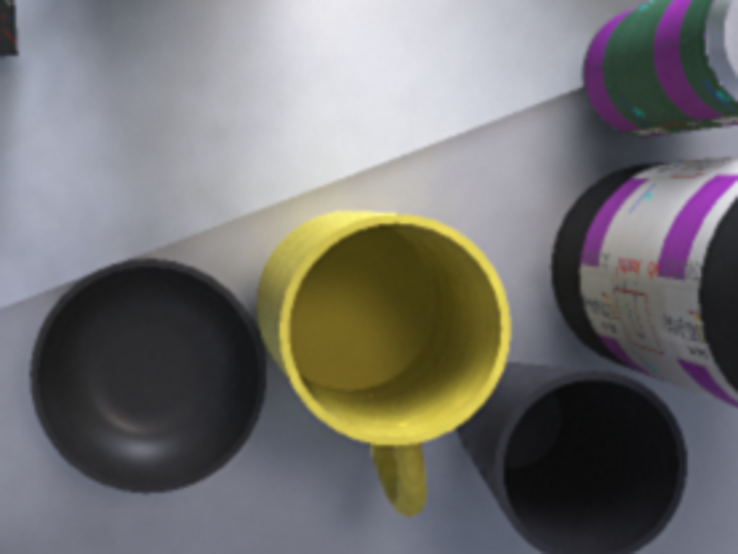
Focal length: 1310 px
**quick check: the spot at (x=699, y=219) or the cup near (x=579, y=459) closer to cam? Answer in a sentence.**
The spot at (x=699, y=219) is in front.

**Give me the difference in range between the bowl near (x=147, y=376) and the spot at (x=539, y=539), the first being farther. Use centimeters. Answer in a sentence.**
Depth difference is 7.5 cm.

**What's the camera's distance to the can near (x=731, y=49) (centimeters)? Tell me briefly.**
Approximately 43.1 cm.

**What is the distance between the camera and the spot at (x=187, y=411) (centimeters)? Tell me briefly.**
Approximately 54.3 cm.

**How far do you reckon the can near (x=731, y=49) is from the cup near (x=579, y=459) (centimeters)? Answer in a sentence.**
I get 18.6 cm.

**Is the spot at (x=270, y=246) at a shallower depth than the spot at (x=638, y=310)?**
No

